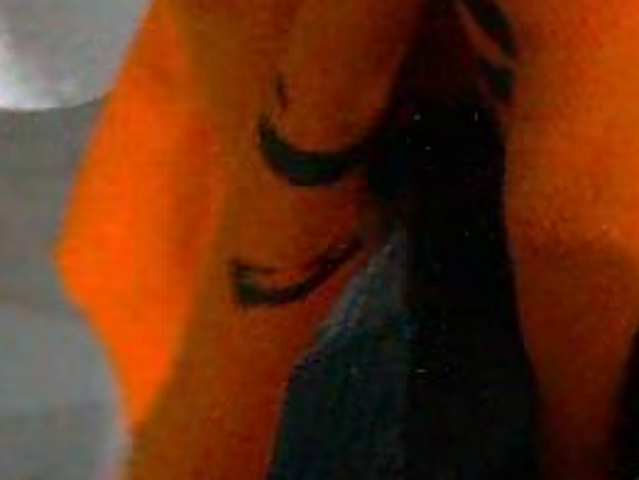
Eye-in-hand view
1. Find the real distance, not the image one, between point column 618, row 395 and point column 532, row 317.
0.7 cm
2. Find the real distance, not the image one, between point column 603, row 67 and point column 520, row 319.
1.7 cm
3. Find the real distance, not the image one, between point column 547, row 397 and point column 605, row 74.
2.0 cm
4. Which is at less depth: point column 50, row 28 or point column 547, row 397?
point column 547, row 397
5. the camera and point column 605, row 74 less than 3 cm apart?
no
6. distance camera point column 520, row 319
6.2 cm
